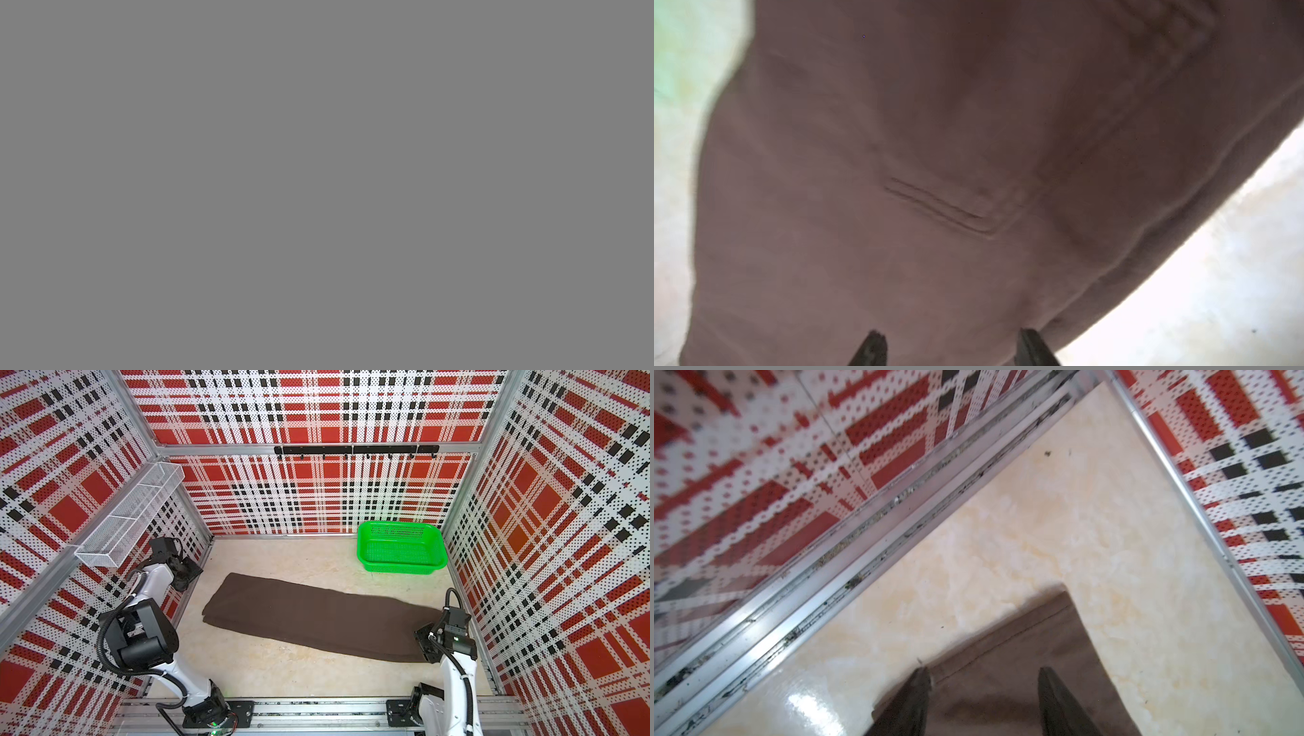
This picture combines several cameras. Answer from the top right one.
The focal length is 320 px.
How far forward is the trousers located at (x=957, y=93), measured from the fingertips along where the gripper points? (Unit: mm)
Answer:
74 millimeters
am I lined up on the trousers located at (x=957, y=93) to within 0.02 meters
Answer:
No
